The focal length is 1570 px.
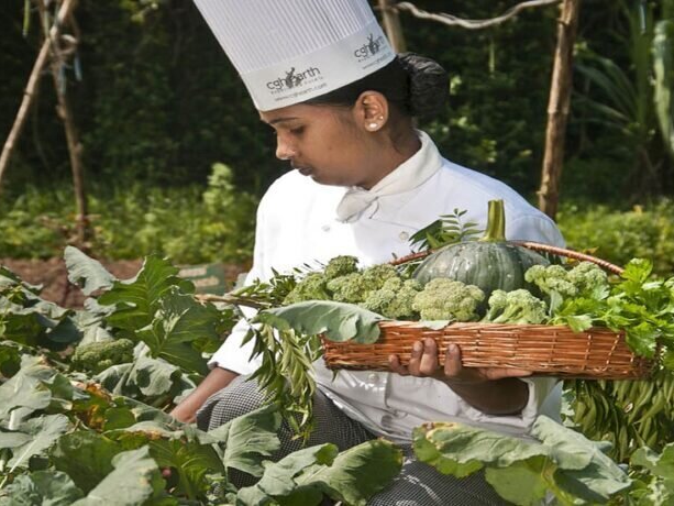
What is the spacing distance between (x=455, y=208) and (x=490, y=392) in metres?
0.53

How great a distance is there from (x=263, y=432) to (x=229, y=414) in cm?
24

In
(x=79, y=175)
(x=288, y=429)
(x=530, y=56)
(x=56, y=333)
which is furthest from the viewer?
(x=530, y=56)

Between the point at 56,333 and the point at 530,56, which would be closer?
the point at 56,333

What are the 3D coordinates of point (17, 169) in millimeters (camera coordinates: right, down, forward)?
(-2348, -609, 11515)

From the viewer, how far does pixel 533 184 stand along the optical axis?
38.4ft

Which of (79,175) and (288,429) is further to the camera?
(79,175)

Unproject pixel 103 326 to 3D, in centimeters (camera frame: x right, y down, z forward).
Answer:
(-64, 20, 430)

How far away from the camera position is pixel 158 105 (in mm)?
11522

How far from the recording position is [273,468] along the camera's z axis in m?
3.02

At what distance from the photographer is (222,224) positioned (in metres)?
9.80

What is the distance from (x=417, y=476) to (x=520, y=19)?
8749 mm

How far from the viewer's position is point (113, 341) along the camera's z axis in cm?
404

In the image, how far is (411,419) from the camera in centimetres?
342

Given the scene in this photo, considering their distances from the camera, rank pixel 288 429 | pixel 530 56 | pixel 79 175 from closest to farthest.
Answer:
pixel 288 429 < pixel 79 175 < pixel 530 56

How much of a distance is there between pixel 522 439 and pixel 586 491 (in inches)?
10.4

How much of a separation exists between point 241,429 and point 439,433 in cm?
59

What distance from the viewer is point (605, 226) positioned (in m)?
9.58

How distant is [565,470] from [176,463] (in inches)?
30.4

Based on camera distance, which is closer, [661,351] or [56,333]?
[661,351]

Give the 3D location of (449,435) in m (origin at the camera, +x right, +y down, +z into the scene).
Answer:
(0.20, 0.32, 2.79)

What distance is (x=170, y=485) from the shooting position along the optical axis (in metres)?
3.17

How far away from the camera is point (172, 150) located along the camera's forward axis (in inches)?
453
